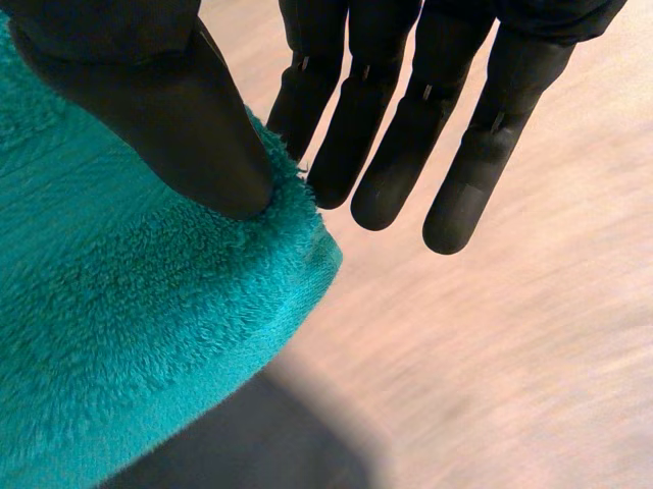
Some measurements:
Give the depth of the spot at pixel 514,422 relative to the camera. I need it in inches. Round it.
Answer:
24 in
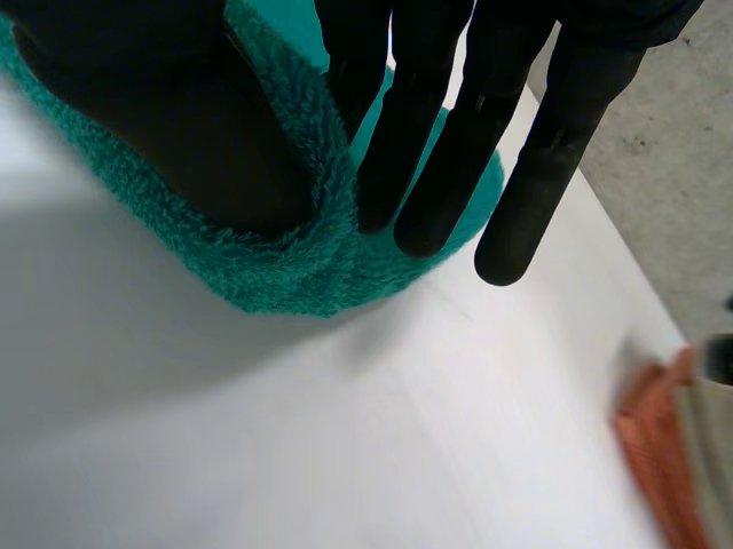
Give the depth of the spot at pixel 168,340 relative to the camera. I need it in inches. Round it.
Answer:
5 in
